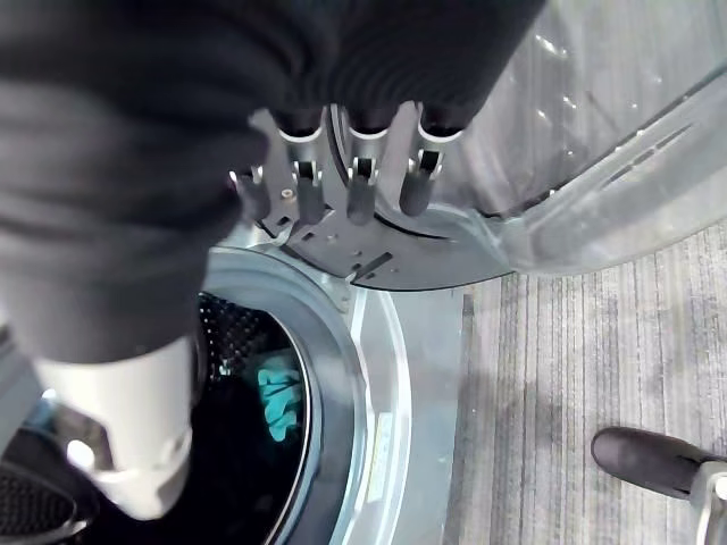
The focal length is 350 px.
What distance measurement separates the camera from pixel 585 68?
173 millimetres

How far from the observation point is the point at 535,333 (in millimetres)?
630

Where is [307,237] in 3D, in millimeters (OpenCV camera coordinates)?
(-44, -50, 321)

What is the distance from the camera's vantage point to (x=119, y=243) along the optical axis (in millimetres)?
59

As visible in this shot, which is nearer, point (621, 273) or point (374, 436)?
point (374, 436)

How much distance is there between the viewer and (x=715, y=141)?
16.1cm

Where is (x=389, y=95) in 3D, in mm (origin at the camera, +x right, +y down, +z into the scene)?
(7, -43, 77)

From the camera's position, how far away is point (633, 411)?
20.89 inches

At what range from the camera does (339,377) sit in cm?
43.4

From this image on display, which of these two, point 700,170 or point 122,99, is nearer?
point 122,99

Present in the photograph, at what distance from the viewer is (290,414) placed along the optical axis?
483mm

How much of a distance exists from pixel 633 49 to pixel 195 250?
0.213 meters

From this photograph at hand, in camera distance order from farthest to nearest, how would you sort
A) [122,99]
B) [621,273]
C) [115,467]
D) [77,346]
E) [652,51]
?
[621,273] → [652,51] → [115,467] → [77,346] → [122,99]

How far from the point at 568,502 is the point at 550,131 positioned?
580 mm

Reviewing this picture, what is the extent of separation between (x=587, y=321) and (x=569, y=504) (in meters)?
0.285

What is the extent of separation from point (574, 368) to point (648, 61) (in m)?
0.527

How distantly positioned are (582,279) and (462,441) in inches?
13.81

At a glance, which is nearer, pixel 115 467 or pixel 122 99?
pixel 122 99

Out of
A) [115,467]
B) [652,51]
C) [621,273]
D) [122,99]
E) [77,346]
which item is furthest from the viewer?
[621,273]

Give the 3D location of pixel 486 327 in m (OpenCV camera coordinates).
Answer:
(0.249, 0.066, 0.676)

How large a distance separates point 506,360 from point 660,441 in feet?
0.751

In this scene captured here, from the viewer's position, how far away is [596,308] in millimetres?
591

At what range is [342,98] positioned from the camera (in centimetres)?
7.5
